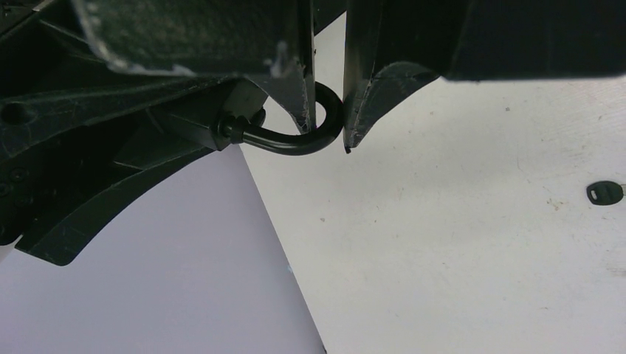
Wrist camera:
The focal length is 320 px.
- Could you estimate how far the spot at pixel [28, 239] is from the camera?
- Roughly 135 mm
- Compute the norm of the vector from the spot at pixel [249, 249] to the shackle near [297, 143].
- Roughly 715 mm
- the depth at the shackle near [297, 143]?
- Roughly 127 mm
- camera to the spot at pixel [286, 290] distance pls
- Roughly 833 mm
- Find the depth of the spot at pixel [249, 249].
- Roughly 795 mm
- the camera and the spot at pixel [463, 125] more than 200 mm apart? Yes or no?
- Yes
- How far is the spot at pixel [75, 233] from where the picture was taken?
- Roughly 145 mm
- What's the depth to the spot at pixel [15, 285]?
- Roughly 525 mm
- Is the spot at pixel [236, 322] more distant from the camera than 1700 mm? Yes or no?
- No
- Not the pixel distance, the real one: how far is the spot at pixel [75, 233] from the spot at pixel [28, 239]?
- Roughly 16 mm
